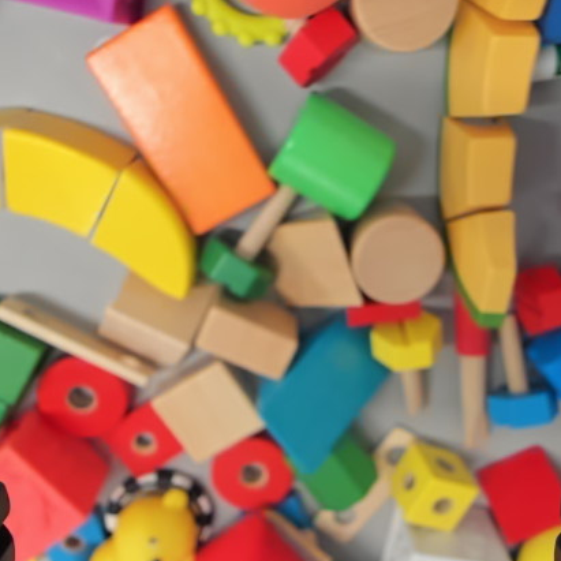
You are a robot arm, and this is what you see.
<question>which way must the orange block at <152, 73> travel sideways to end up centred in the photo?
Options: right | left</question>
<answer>right</answer>
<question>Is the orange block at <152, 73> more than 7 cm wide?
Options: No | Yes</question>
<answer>No</answer>
